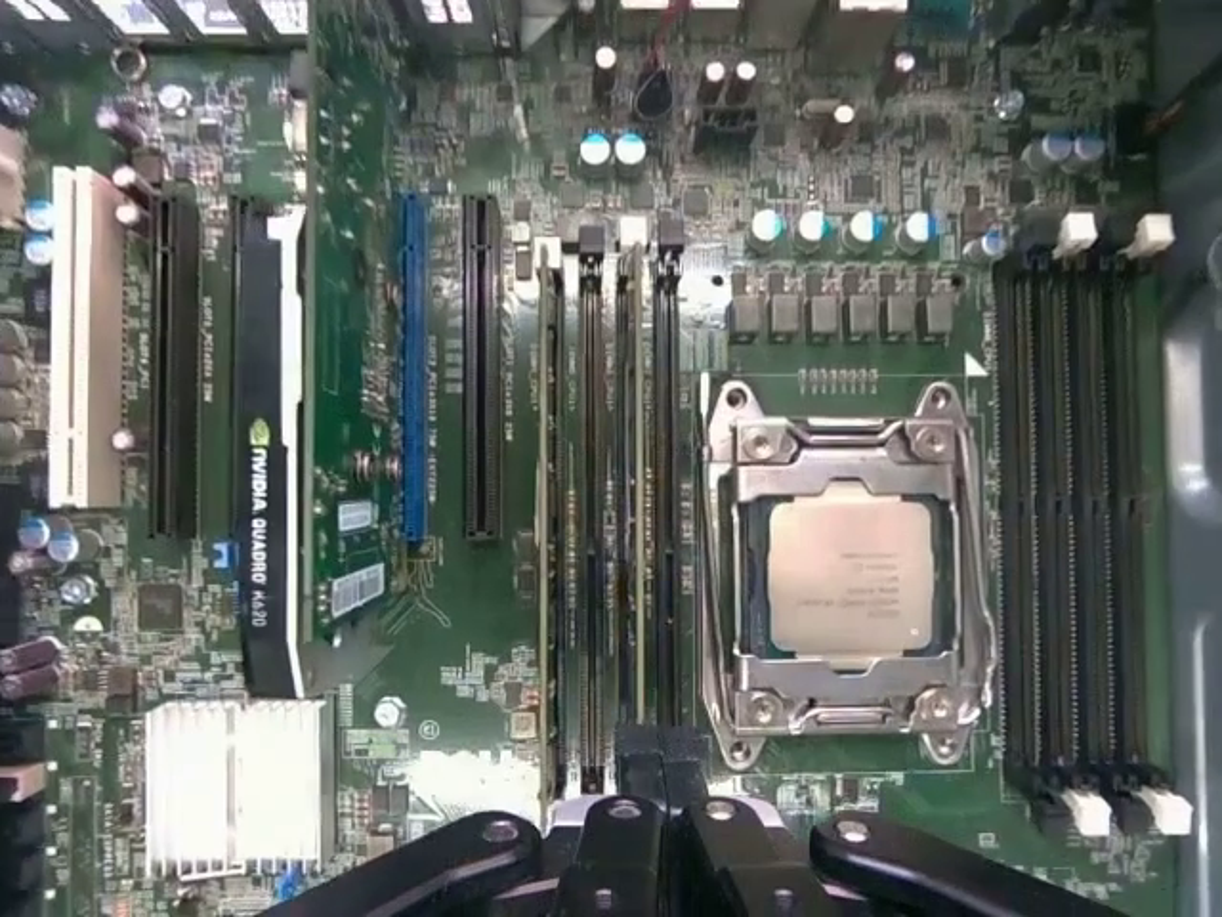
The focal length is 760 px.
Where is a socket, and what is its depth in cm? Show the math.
Location: (850, 562)
Edge pixels: (847, 417), (847, 732)
Size in the image = 732 - 417 = 315 px
True size ≈ 8.3 cm
Depth = focal length · true size / size in the image = 760 · 8.3 / 315 = 20.0 cm
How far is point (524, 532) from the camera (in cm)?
20.2
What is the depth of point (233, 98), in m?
0.204
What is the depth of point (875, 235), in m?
0.199
